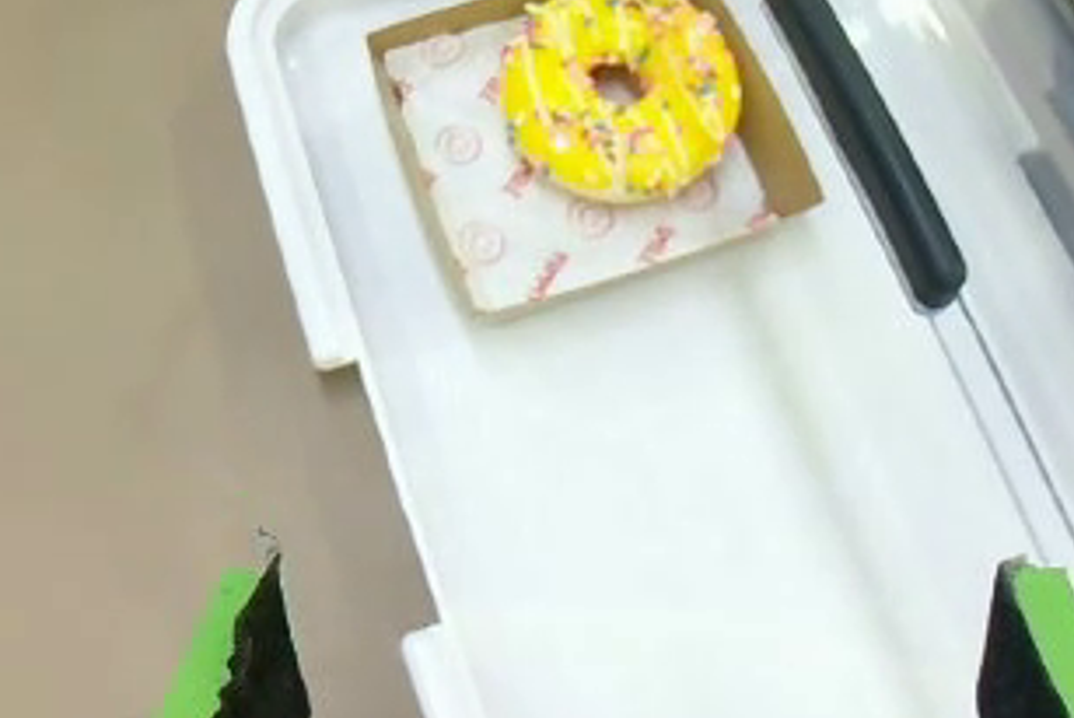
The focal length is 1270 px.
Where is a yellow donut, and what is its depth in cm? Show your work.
Pixel: (617, 148)
Endpoints: (502, 92), (739, 92)
Size in pixels = 739 - 502 = 237 px
True size ≈ 9.3 cm
Distance from the camera = focal length * true size / size in pixels = 1270 * 9.3 / 237 = 49.8 cm
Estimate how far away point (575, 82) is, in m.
0.49
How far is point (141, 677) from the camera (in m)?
0.41
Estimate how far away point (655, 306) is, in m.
0.48
